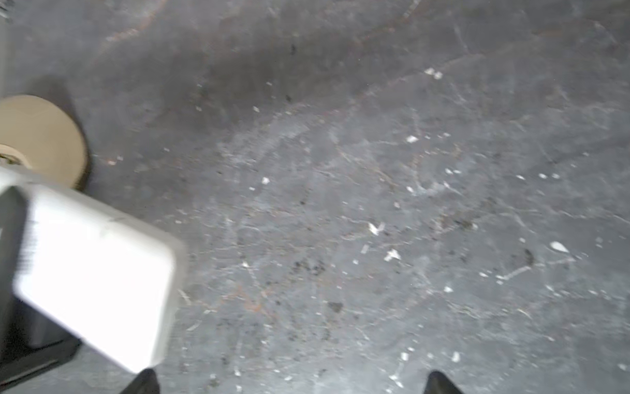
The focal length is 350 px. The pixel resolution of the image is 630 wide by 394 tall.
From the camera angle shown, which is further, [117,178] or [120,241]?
[117,178]

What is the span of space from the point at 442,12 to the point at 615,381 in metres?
0.272

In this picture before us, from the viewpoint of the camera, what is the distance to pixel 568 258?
0.250 m

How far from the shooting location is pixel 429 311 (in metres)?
0.275

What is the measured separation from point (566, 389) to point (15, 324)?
33.9 cm

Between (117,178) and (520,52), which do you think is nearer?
(520,52)

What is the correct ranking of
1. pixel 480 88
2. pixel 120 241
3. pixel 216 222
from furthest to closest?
pixel 216 222, pixel 480 88, pixel 120 241

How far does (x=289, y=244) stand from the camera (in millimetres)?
319

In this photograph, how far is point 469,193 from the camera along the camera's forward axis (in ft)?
0.896

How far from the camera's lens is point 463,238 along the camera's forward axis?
272mm

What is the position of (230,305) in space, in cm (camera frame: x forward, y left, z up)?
(33.5, 8.4, -9.8)

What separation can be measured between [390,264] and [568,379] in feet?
0.430

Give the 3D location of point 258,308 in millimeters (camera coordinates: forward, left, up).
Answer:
(324, 54, -98)

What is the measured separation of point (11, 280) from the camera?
0.157 meters

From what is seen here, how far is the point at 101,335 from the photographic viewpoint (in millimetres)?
144

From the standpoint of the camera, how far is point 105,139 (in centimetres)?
41.6

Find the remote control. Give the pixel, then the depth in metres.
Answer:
(97, 273), 0.144 metres

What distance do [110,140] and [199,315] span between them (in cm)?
23.4
